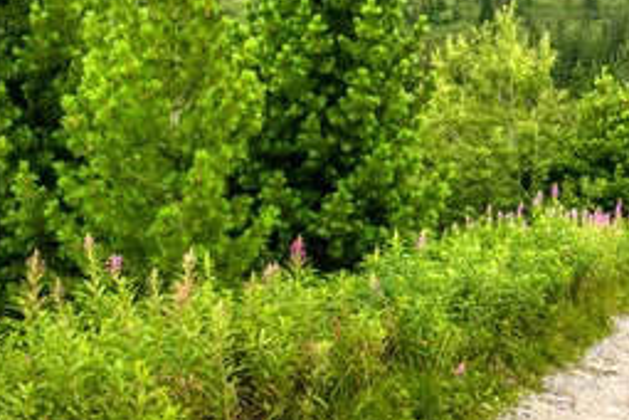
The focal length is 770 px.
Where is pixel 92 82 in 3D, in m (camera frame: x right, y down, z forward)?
(-3.43, -1.97, 11.57)

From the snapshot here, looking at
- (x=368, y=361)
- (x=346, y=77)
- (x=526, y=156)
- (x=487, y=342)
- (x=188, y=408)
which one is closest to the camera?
(x=188, y=408)

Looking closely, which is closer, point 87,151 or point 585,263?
point 87,151

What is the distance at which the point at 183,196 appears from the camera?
1122 centimetres

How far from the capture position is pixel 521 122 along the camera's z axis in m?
35.2

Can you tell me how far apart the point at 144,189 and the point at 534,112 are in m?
27.7

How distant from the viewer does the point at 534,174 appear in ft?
117

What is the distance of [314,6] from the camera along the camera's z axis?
1476cm

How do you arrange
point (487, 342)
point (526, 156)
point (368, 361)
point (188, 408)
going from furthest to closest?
point (526, 156)
point (487, 342)
point (368, 361)
point (188, 408)

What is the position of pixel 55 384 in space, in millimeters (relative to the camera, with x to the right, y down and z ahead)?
(-1848, 1215, 5559)

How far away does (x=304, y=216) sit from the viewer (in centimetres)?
1402

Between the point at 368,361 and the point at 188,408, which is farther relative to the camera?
the point at 368,361

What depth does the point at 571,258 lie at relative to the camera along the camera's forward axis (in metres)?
14.0

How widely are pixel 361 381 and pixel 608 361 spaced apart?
5.39 m

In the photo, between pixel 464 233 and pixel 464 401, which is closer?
pixel 464 401

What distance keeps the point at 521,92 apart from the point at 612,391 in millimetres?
27112

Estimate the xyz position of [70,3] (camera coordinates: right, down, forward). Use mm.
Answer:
(-4614, -3887, 13948)

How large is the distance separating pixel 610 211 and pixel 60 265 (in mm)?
26746

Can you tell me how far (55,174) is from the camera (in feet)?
46.5

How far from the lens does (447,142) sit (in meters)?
36.4

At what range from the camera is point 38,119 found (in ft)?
47.4

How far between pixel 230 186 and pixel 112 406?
9.11m

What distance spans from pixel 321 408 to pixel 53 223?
6.39 metres
